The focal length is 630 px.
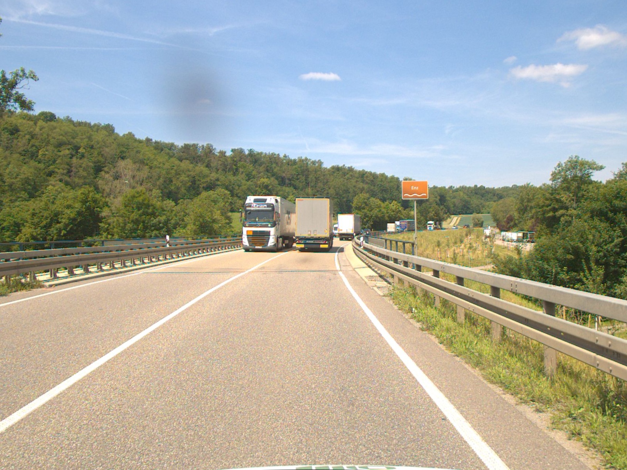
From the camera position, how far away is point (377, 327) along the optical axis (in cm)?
1014

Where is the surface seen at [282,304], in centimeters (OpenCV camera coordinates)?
(-65, 138, 1321)

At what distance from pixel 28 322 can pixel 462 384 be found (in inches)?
289

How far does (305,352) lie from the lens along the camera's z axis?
7.95 metres

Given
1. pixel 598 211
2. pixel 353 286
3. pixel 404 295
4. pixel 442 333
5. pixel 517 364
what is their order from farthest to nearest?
1. pixel 598 211
2. pixel 353 286
3. pixel 404 295
4. pixel 442 333
5. pixel 517 364

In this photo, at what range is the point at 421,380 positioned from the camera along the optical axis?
6584 millimetres

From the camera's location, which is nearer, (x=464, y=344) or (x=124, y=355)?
(x=124, y=355)

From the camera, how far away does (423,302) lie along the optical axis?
490 inches

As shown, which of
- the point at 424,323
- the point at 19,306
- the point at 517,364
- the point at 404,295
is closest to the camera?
the point at 517,364

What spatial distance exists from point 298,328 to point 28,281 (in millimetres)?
9441

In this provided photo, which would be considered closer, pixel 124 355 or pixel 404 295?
pixel 124 355

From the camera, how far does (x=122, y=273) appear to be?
2209cm

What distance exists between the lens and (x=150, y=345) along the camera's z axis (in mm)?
8319

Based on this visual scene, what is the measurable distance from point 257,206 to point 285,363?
3949 centimetres

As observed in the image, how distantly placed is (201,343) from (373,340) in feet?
7.88

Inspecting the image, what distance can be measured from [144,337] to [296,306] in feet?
14.5

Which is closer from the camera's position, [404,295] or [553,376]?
[553,376]

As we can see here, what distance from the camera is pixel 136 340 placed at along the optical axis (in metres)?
8.73

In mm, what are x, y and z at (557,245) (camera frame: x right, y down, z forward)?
(18911, 754, 49137)

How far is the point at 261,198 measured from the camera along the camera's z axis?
47762mm

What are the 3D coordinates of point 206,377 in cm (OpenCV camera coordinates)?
(-111, 142, 660)

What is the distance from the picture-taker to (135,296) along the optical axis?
1457 cm

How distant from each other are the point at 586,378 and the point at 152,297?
1014cm
